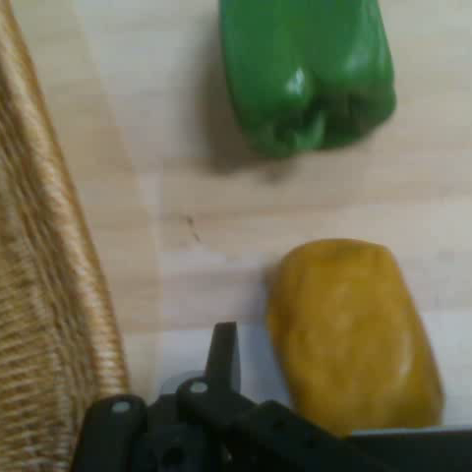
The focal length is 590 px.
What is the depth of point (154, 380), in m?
0.262
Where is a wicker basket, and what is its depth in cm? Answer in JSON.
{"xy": [13, 294], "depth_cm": 26.5}
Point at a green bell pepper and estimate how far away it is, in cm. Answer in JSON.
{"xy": [307, 73], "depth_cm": 21.3}
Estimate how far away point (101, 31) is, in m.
0.288
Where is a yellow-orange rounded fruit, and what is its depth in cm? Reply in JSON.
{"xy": [352, 330], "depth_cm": 21.3}
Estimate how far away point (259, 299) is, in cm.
26.3
